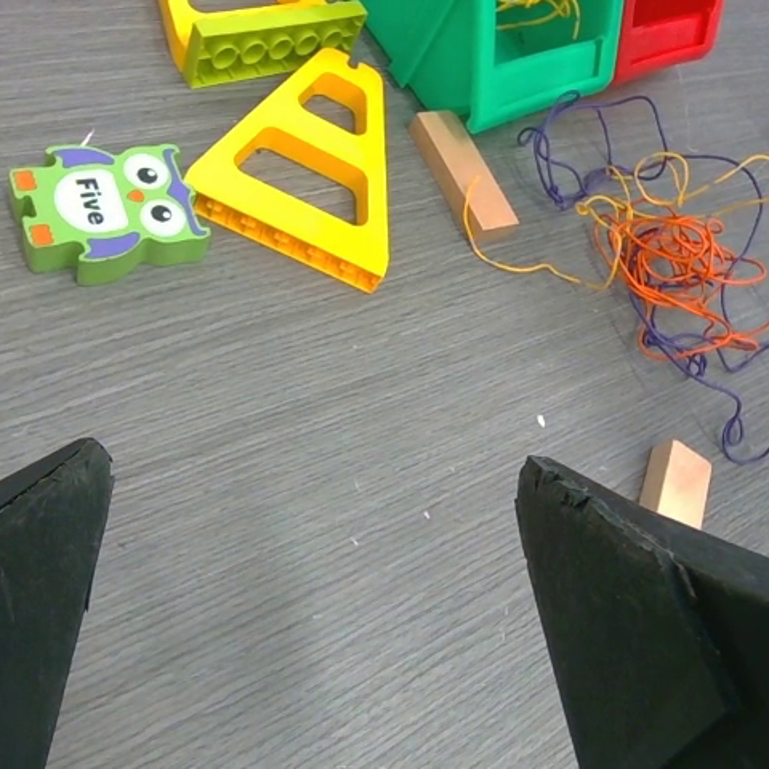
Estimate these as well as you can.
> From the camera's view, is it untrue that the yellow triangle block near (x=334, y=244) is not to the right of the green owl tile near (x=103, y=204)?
yes
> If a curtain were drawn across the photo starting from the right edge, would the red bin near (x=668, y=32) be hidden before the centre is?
yes
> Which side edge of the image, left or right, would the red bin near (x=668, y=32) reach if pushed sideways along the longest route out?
left
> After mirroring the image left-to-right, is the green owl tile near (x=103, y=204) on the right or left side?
right
